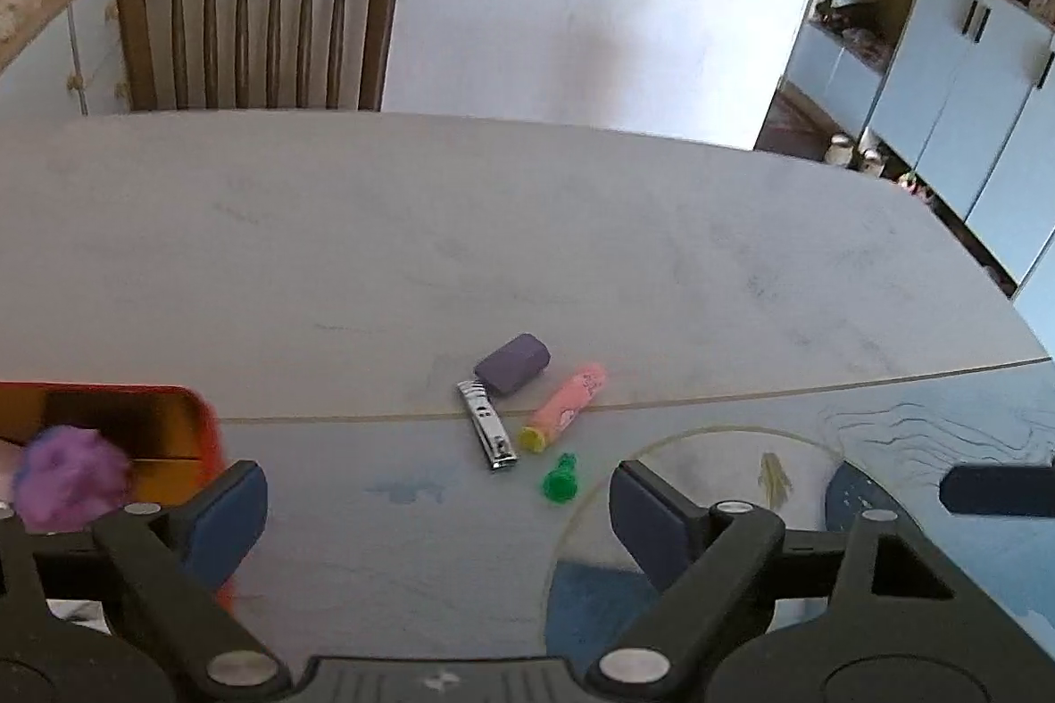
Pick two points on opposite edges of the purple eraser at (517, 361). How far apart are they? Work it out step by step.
Physical size ≈ 3.8 cm
Opposite edges: (485, 386), (542, 343)
Apparent size = √((542 − 485)² + (386 − 343)²) = 71 px
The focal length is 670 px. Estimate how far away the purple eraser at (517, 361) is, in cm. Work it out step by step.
Depth = focal length × physical size ÷ apparent size = 670 × 3.8 ÷ 71 = 35.9 cm
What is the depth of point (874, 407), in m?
0.36
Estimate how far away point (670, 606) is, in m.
0.07
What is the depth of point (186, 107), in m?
1.06
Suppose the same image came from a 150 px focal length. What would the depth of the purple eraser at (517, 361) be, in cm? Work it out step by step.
Depth = focal length × physical size ÷ apparent size = 150 × 3.8 ÷ 71 = 8.0 cm
